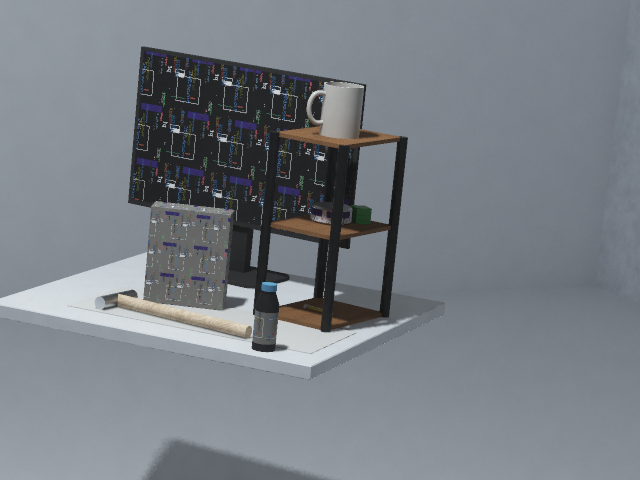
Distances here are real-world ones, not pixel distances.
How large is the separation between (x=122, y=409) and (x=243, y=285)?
1.667 meters

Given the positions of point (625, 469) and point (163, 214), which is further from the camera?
point (625, 469)

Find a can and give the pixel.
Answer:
(325, 213)

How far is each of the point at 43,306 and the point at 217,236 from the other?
38.3cm

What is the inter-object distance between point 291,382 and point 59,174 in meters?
1.199

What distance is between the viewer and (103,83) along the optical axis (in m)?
7.938

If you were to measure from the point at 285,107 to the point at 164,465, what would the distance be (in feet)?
4.717

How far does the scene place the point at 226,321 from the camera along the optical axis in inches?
187.73

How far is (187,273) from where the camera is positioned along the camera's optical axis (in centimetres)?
496.0

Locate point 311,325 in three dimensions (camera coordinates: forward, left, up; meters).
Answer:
(4.894, 0.017, -0.173)

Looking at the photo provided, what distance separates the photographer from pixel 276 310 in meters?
4.655

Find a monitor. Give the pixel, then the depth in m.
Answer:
(227, 145), 5.288 m

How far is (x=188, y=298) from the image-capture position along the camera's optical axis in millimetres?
4970

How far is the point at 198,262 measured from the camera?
495.4cm

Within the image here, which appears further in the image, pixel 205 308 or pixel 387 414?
pixel 387 414

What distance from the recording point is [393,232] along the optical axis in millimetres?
5021

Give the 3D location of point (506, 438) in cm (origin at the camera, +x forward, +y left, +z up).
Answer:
(688.6, -53.2, -56.6)

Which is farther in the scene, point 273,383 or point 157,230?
point 273,383

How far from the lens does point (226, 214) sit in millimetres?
4931
